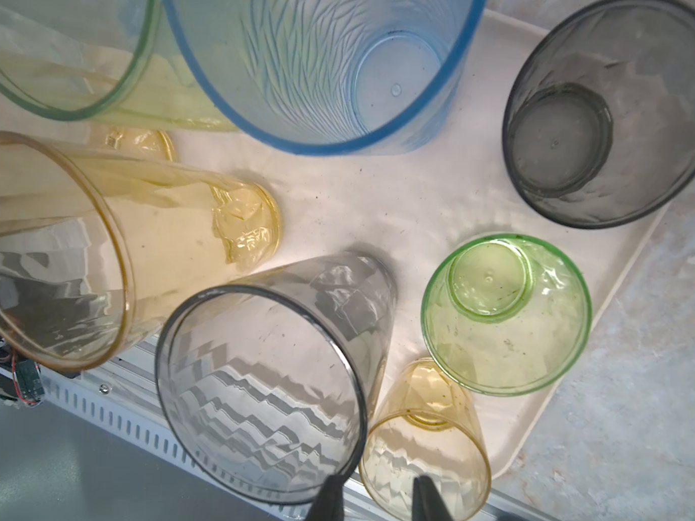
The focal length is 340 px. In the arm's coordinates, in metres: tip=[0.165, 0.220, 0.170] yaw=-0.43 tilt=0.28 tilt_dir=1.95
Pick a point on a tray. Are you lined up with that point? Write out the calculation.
Tray: at (401, 208)
Where the gripper would land: (431, 315)
Gap right in the image ≈ -0.021 m
Gap up in the image ≈ 0.071 m
Image right, in the arm's axes = (cos(yaw), sin(yaw)) = (cos(-0.43), sin(-0.43)) = (0.909, -0.417)
Image up, in the arm's axes = (-sin(yaw), cos(yaw)) = (0.417, 0.909)
Move = gap right · image right + gap up · image up = -0.021 · (0.909, -0.417) + 0.071 · (0.417, 0.909) = (0.011, 0.073) m
Goal = tip + move = (0.165, 0.220) + (0.011, 0.073) = (0.176, 0.293) m
Length of the move = √(0.011² + 0.073²) = 0.074 m
Lined up (within 0.02 m)? 0.074 ≥ 0.02, so no
